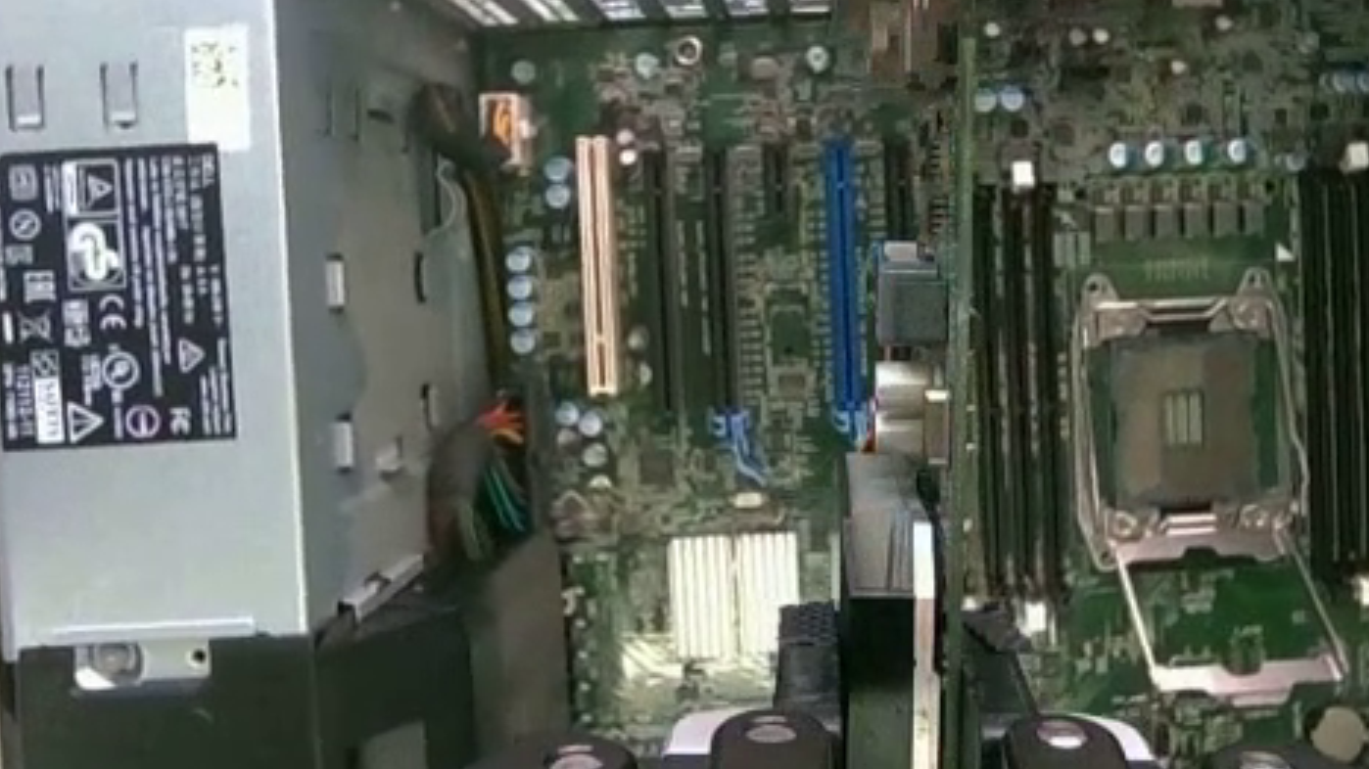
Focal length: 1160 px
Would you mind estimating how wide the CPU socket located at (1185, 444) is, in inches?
3.0 in.
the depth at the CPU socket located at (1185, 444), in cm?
40.0 cm.
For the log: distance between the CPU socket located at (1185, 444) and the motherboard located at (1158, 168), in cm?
9.6 cm.
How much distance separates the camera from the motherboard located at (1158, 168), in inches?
15.7 in.
